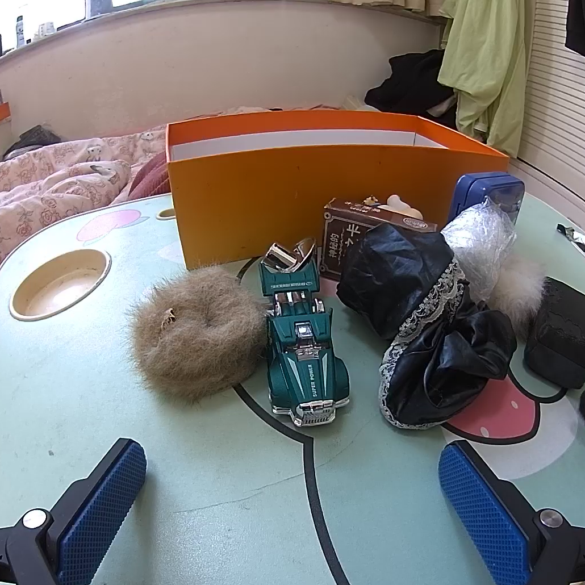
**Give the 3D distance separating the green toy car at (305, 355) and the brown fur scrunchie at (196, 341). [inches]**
Straight-line distance, the green toy car at (305, 355) to the brown fur scrunchie at (196, 341): 1.5 in.

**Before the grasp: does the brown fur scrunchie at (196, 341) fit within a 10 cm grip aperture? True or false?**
True.

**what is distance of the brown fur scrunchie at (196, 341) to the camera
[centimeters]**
In this image, the depth of the brown fur scrunchie at (196, 341) is roughly 11.8 cm.

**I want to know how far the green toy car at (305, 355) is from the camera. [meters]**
The green toy car at (305, 355) appears at a camera distance of 0.121 m.

